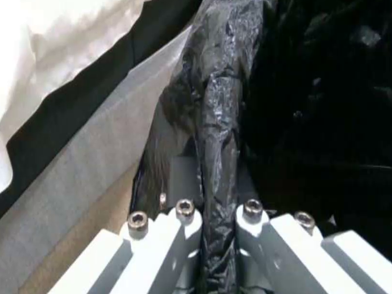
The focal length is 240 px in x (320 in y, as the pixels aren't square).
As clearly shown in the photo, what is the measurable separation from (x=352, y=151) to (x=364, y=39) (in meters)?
0.072

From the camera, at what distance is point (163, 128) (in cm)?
14.0

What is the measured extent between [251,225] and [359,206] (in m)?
0.190

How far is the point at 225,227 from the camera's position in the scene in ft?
0.290

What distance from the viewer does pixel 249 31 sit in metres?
0.116

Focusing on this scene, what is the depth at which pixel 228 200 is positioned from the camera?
0.299 ft

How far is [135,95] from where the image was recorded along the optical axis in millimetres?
495

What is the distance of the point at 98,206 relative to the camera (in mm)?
524

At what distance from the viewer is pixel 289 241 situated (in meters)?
0.073

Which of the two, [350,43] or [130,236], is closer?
[130,236]

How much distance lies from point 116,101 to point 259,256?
0.427 m

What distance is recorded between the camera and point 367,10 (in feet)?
0.548

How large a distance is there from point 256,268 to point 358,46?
0.159m

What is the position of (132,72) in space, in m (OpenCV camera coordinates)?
(-0.138, -0.120, 0.496)

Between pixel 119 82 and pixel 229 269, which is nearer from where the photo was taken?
pixel 229 269

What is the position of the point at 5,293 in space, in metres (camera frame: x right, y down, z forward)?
(-0.336, 0.195, 0.385)

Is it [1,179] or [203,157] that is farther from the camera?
[1,179]
